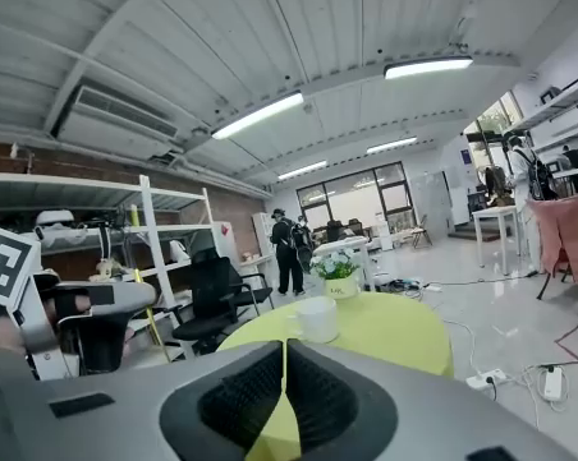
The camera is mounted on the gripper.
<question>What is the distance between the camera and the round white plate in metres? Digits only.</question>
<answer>not in the image</answer>
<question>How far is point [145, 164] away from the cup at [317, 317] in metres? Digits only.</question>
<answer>3.3</answer>
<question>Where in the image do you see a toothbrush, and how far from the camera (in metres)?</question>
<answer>not in the image</answer>
